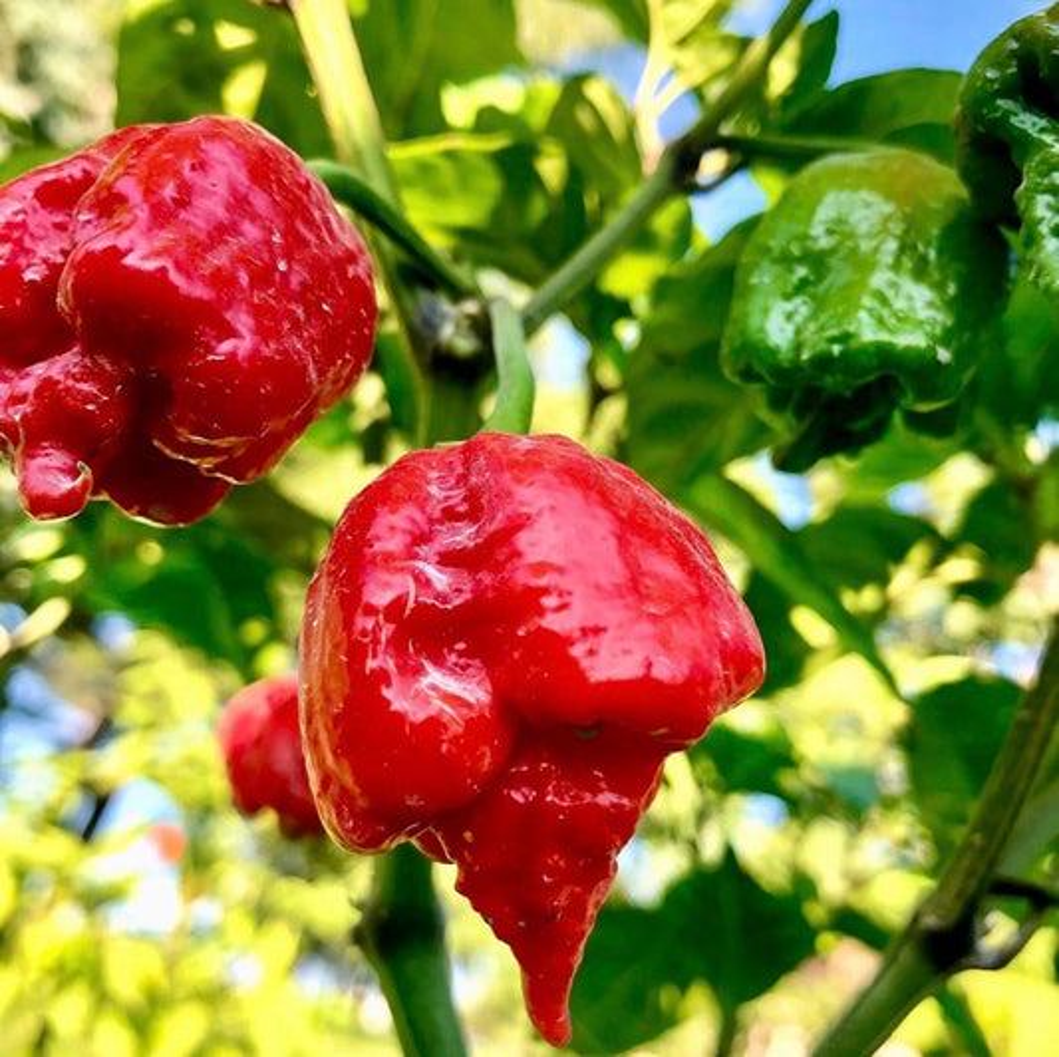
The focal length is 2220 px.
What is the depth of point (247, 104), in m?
0.33
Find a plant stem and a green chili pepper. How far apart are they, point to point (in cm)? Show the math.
Plant stem: pixel (392, 225), depth ≈ 25.6 cm
Green chili pepper: pixel (865, 301), depth ≈ 26.2 cm
Difference across the image ≈ 5.6 cm
Depth difference = 26.2 - 25.6 = 0.6 cm
Straight-line distance = √(difference across the image² + depth difference²) = √(5.6² + 0.6²) = 5.6 cm
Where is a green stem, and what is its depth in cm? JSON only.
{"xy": [795, 146], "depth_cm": 28.6}
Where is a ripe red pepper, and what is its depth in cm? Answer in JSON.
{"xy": [515, 678], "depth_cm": 21.4}
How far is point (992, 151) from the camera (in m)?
0.25
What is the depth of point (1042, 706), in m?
0.27
